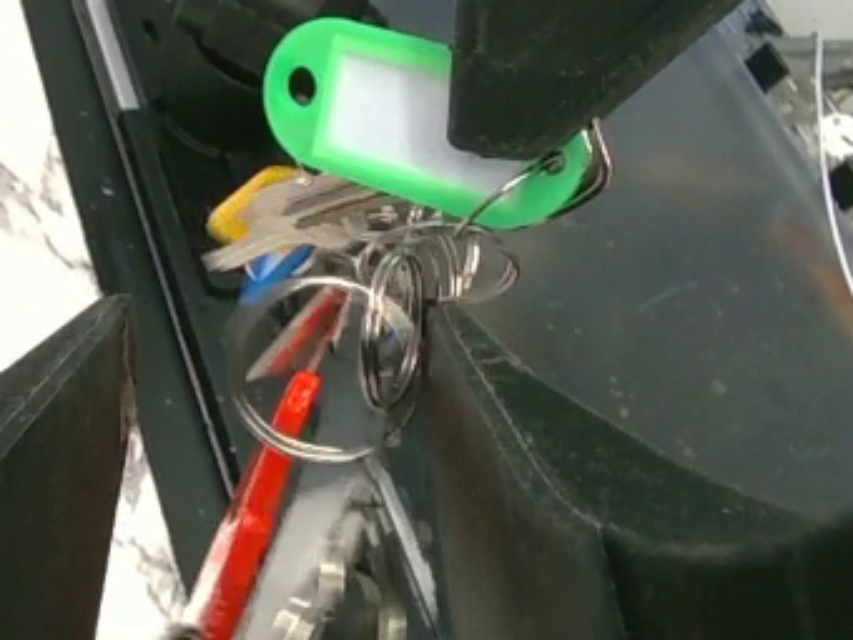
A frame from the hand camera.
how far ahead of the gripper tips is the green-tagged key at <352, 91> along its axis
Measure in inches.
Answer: ~0.7 in
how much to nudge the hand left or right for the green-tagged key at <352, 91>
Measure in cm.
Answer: right by 1.1 cm
